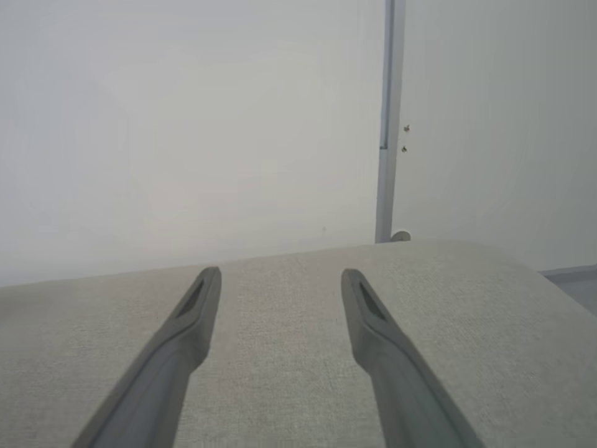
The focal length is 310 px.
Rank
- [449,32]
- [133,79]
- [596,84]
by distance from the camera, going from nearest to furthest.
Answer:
[133,79] < [449,32] < [596,84]

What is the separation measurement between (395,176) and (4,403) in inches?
25.50

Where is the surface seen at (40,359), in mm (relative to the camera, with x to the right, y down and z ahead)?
(-251, 133, 278)

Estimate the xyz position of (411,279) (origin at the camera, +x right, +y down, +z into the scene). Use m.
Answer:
(0.130, 0.064, 0.366)

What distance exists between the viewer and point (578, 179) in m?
0.698

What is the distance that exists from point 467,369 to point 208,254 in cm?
46.3

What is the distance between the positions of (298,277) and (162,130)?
1.075 feet

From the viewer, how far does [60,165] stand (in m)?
0.482

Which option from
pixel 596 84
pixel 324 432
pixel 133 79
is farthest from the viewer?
pixel 596 84

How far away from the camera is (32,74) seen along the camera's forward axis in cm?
42.1

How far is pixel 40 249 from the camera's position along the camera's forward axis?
0.538 m

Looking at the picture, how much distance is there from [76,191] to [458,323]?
23.29 inches

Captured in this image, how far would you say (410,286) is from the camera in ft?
1.162

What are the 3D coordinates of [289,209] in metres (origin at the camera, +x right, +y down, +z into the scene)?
(-0.017, -0.027, 0.577)

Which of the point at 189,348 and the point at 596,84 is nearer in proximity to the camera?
the point at 189,348

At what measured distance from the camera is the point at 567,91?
613 mm

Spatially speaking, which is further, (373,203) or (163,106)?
(373,203)

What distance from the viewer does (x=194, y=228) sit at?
1.856ft

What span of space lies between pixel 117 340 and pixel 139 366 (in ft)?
0.931

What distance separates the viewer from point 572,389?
230mm

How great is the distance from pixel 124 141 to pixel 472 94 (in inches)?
24.57

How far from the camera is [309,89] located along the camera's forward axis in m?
0.493

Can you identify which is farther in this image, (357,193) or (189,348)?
(357,193)
